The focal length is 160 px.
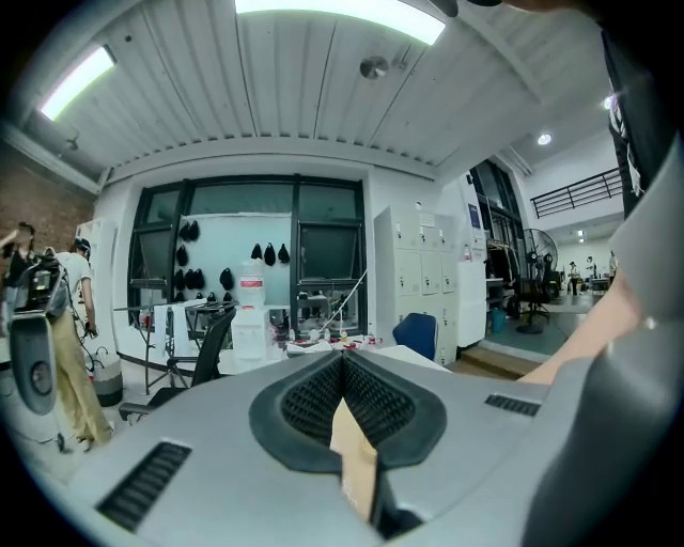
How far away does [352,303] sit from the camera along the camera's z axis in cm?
258.2

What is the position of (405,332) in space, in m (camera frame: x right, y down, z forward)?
(0.619, 0.605, 1.500)

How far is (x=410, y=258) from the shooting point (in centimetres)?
176.8

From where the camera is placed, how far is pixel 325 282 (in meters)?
2.292

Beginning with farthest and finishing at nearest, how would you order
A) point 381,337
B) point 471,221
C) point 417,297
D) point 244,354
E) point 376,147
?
point 471,221, point 376,147, point 381,337, point 417,297, point 244,354

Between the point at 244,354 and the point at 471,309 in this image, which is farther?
the point at 471,309

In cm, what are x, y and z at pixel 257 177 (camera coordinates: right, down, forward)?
(-140.5, -154.1, 223.3)

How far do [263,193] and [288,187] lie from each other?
0.413m

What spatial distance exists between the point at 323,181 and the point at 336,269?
1.507m

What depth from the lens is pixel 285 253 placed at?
2.226m

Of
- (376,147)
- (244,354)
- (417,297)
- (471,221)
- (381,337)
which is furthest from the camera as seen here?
(471,221)

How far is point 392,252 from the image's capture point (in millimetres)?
1749

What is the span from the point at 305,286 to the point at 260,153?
6.778 ft

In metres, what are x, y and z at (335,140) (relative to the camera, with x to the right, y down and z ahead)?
(-0.128, -2.009, 2.059)

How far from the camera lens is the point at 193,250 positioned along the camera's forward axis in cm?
195.5

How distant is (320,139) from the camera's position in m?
2.021

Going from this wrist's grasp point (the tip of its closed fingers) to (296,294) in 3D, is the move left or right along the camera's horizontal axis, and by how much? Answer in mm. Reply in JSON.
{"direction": "left", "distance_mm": 654}

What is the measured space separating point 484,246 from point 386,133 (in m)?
3.048

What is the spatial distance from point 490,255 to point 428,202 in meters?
1.932

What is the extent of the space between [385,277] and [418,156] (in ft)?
7.487

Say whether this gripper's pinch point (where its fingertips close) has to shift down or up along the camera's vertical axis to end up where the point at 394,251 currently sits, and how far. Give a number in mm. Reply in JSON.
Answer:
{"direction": "up", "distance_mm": 283}

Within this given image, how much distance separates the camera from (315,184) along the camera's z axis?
8.112ft

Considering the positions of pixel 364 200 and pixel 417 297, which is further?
pixel 364 200

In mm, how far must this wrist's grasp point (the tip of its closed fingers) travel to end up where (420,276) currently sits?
1894

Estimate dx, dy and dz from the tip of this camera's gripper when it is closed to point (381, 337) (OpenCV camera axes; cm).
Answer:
(47.3, 77.9, 185.4)

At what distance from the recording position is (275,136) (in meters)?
1.847

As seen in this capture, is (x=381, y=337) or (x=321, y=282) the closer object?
(x=381, y=337)
